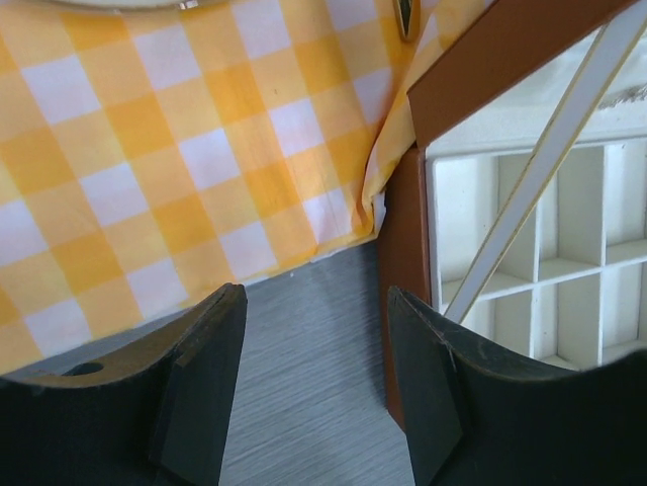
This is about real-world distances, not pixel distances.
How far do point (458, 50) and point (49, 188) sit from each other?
0.628 ft

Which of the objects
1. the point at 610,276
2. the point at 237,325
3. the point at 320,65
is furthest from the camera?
the point at 610,276

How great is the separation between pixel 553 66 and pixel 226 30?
151mm

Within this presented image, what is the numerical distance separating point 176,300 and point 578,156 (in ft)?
0.870

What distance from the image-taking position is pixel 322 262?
24.0 cm

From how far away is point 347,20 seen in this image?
0.215 m

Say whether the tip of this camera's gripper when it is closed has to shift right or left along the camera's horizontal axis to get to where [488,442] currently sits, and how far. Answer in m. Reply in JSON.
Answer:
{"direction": "right", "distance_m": 0.030}

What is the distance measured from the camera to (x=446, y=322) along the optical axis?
0.104 meters

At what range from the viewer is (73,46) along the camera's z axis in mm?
181

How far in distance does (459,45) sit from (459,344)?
0.363 ft

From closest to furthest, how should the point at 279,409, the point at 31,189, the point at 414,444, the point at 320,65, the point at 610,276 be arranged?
the point at 414,444 < the point at 31,189 < the point at 320,65 < the point at 279,409 < the point at 610,276

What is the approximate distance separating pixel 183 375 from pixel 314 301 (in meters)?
0.161

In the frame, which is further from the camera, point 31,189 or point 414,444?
point 31,189

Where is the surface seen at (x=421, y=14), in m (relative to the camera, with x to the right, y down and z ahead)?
(0.055, -0.130, 0.223)

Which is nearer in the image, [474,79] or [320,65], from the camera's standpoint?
[474,79]

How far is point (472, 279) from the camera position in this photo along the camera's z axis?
16.5cm

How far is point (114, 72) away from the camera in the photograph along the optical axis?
188mm

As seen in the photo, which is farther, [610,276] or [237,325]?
[610,276]

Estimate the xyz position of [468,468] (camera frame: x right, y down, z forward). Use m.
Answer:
(0.027, 0.042, 0.074)

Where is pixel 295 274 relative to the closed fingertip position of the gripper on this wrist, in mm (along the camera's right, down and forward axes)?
(-14, -1, 87)

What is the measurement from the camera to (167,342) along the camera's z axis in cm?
8.9

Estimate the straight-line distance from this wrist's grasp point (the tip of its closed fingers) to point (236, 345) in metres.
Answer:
0.035

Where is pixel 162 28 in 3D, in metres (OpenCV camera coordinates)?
(-0.079, -0.105, 0.190)

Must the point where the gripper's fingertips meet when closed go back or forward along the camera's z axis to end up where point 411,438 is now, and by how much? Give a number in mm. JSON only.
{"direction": "back", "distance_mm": 37}

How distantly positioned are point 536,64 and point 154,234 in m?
0.181

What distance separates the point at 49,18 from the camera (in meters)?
0.177

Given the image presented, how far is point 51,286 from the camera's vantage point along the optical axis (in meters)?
0.195
